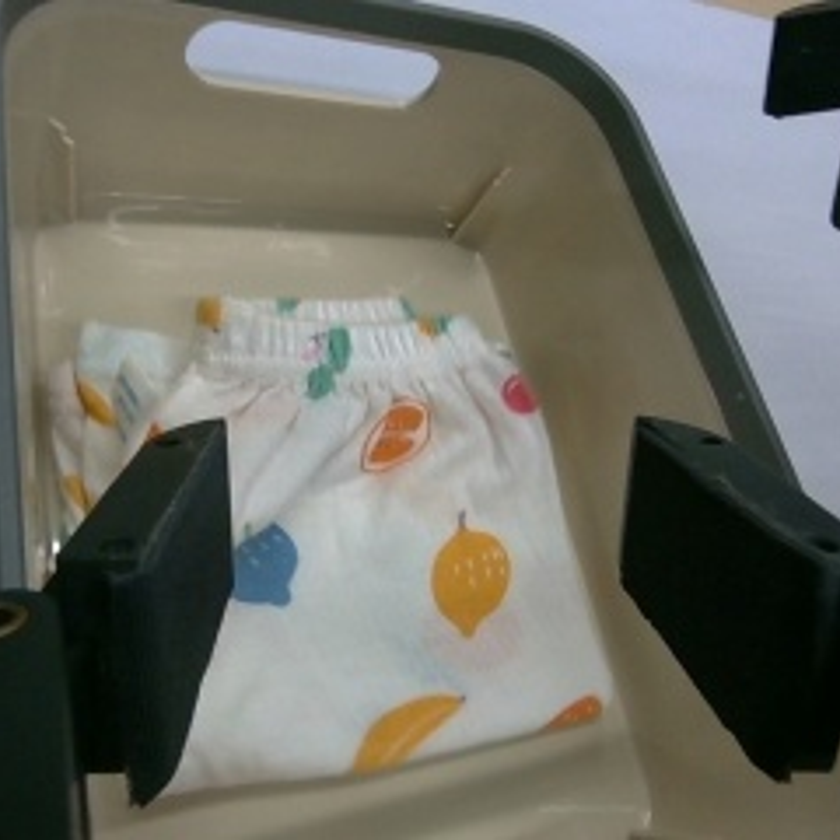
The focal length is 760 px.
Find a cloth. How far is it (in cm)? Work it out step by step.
Location: (362, 561)
Endpoints: (336, 299), (391, 769)
Size in the image = sqrt((391 - 336)^2 + (769 - 299)^2) = 473 px
True size ≈ 14.5 cm
Depth = focal length * true size / size in the image = 760 * 14.5 / 473 = 23.3 cm
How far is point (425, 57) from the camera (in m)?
0.363
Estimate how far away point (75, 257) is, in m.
0.251
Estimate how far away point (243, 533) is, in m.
0.216
